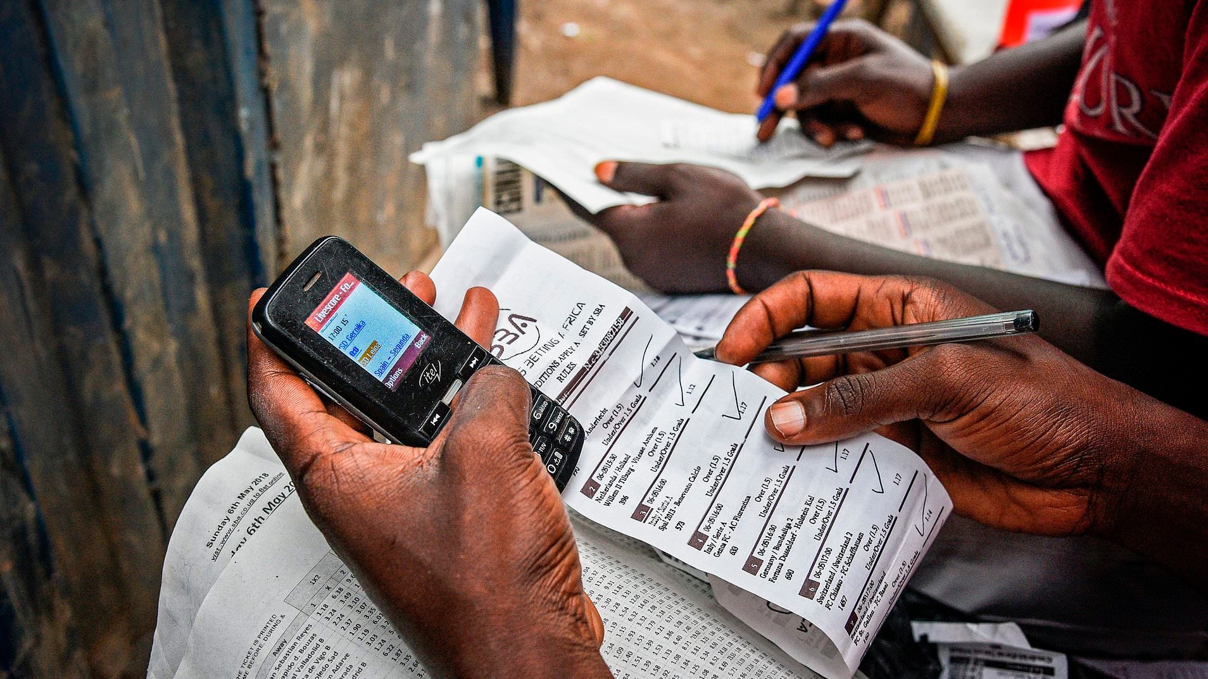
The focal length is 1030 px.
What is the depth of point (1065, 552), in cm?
38.9
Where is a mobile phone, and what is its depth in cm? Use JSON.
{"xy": [387, 352], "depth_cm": 30.3}
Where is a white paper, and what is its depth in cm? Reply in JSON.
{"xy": [701, 446], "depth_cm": 33.0}
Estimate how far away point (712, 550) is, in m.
0.31
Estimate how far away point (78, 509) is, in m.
0.47
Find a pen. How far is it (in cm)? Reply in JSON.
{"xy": [894, 336], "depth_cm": 32.8}
